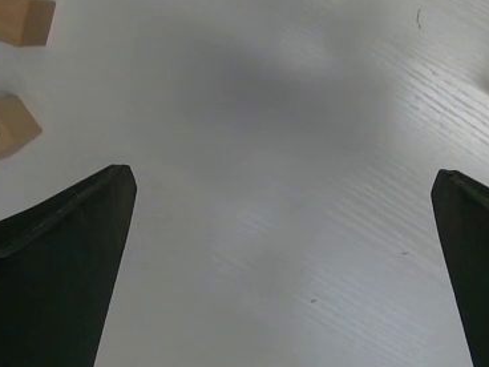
**Question:** Will moving the gripper forward by 8cm overshoot the small wood block at pixel (15, 17) at the fingertips? (yes/no)
**Answer:** No

**Question:** which way should the gripper go, right or left, to give the small wood block at pixel (15, 17) more room?
**Answer:** Right

